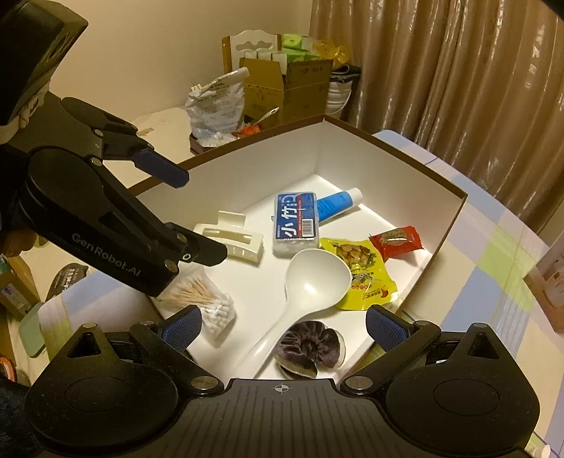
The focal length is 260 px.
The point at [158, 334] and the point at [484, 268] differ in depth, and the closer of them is the point at [158, 334].
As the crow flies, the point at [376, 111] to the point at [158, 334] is 1.549m.
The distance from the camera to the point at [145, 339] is 0.072m.
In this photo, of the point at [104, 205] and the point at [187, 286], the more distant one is the point at [187, 286].
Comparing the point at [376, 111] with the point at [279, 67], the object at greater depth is the point at [376, 111].
